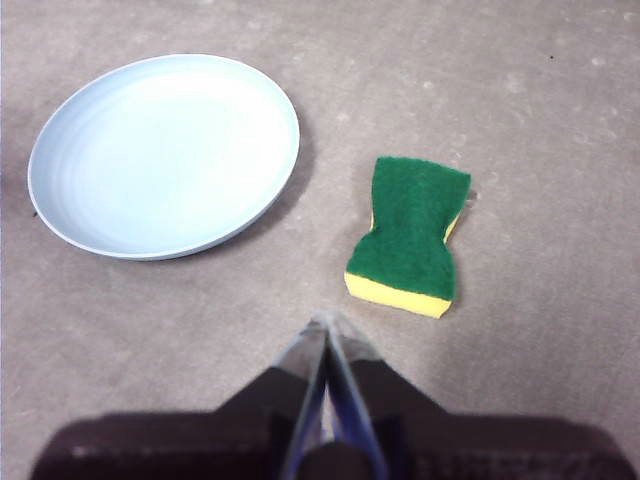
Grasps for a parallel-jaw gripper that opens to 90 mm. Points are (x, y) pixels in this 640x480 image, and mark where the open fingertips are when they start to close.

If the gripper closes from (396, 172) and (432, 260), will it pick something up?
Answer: No

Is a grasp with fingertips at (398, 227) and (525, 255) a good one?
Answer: No

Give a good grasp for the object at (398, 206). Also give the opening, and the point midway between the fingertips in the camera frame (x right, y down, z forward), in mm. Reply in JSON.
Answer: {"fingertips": [[353, 229], [461, 253]], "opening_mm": 76, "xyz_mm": [55, 2, 316]}

